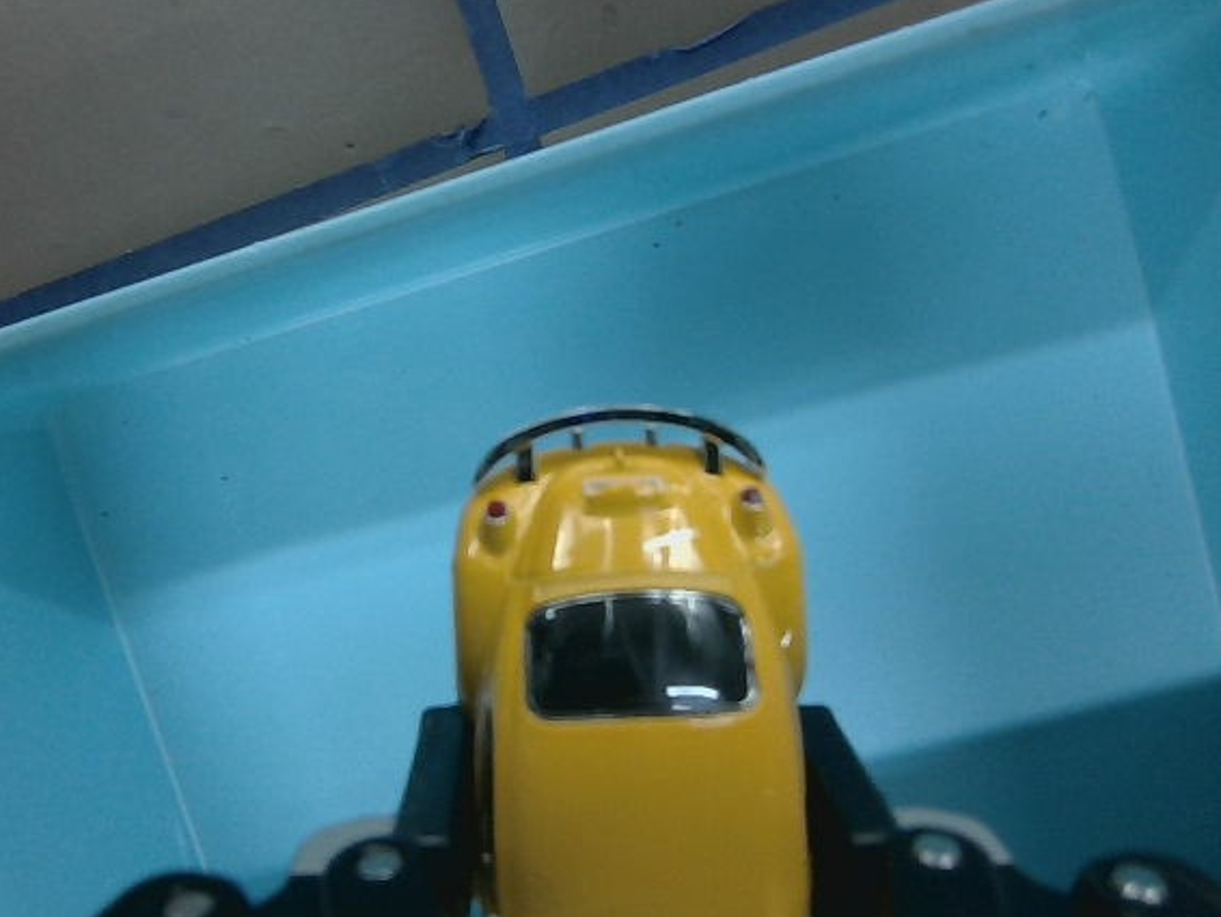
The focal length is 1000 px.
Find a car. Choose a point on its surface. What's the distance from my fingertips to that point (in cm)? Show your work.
Where the fingertips would meet: at (628, 771), depth ~ 16.0 cm
Car: at (630, 609), depth ~ 11.7 cm
Forward = object depth - fingertip depth = 11.7 - 16.0 = -4.3 cm
Right of the fingertips ~ -0.3 cm
Down from the fingertips ~ -3.5 cm
Total distance = sqrt(forward**2 + right**2 + down**2) = sqrt((-4.3)**2 + (-0.3)**2 + (-3.5)**2) = 5.6 cm
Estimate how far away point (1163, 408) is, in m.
0.247
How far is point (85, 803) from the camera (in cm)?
27.7
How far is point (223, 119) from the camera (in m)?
0.276
